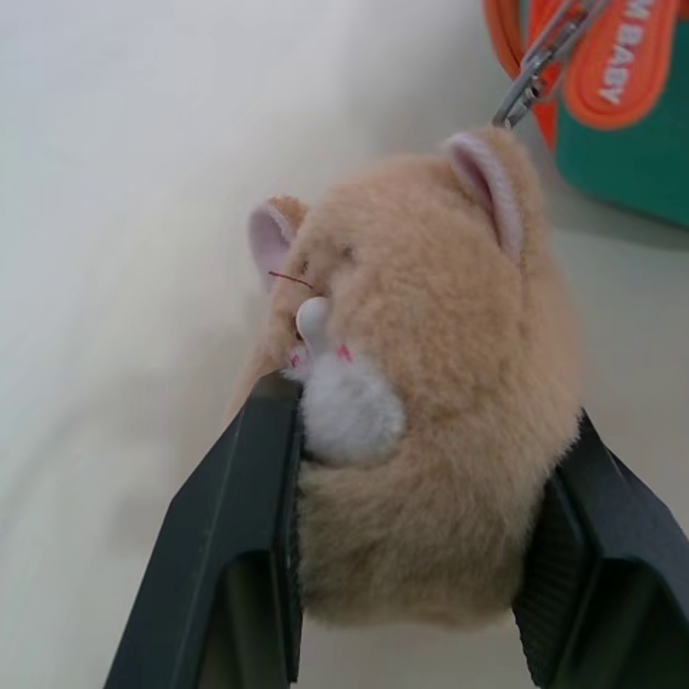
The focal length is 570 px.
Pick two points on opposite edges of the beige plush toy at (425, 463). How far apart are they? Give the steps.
True size: about 6.6 cm
Edges: (355, 176), (466, 626)
Size in pixels = sqrt((466 - 355)^2 + (626 - 176)^2) = 463 px
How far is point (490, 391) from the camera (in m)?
0.067
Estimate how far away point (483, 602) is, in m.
0.069
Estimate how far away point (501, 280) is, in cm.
7.3
